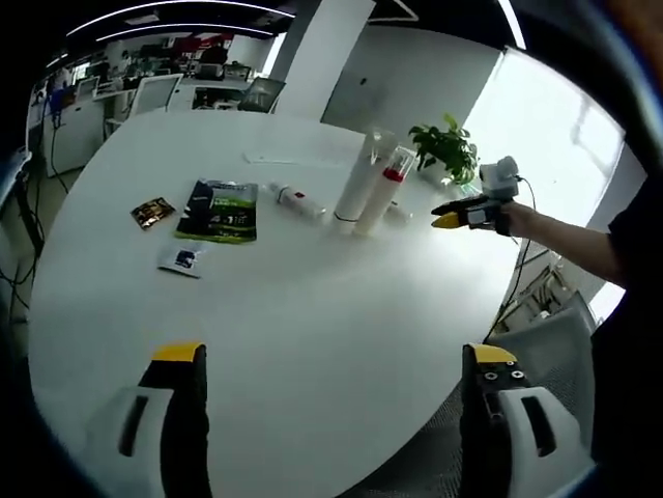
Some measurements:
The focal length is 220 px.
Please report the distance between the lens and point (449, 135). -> 842 mm
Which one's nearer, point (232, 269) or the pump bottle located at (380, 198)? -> Point (232, 269)
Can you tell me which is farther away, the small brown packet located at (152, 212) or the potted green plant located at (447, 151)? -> The potted green plant
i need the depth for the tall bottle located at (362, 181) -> 304 mm
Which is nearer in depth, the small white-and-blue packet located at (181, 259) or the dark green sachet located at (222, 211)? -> The small white-and-blue packet
